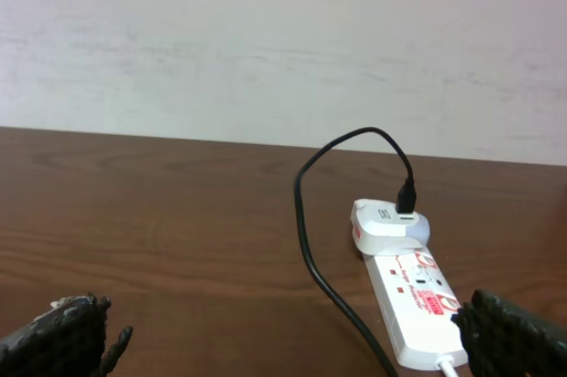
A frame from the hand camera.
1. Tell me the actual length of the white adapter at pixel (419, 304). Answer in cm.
15.8
